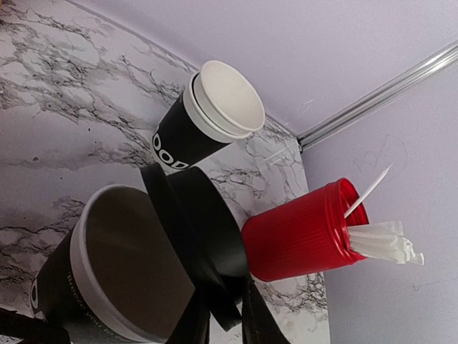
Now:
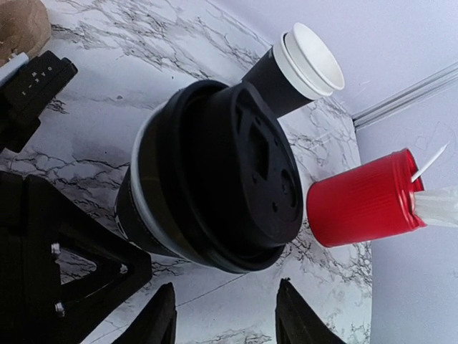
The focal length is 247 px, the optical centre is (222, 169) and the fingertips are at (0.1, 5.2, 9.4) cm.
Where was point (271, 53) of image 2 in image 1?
[181, 99]
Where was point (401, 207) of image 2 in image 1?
[335, 245]
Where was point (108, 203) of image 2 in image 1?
[31, 267]
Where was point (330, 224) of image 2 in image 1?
[267, 260]
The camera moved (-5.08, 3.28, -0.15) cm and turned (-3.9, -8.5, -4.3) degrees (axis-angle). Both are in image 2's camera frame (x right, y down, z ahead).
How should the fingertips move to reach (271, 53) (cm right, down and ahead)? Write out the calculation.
Same point in image 1: (181, 99)
Lens distortion: too large to triangulate
Depth ≈ 23.7 cm
Right of the camera ≈ 5.1 cm
Down from the camera ≈ -12.2 cm
From the fingertips = (right, down, depth) − fingertips = (5.1, -12.2, 23.7) − (0.1, 5.2, 9.4) = (5.0, -17.4, 14.3) cm
Would closing now pinch that exact spot? no
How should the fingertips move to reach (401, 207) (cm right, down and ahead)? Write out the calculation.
Same point in image 1: (335, 245)
Lens distortion: large, but it mostly cancels out here
With the camera's turn undone = (335, 245) rotated by (3.9, 8.5, 4.3) degrees = (374, 242)
Parallax in y = 242 − 207 = 35 px
Pixels from centre = 242 − 169 = 73 px
Depth = (focal length × move down − pixels from centre × move ahead) / parallax = (247 × 3.28 − 73 × (-0.15)) / 35 = (810.16 − (-10.95)) / 35 = 821.11 / 35 = 23.5 cm
Right of the camera ≈ 20.8 cm
Down from the camera ≈ 4.4 cm
From the fingertips = (right, down, depth) − fingertips = (20.8, 4.4, 23.5) − (0.1, 5.2, 9.4) = (20.7, -0.8, 14.1) cm
Would closing now pinch that exact spot? no
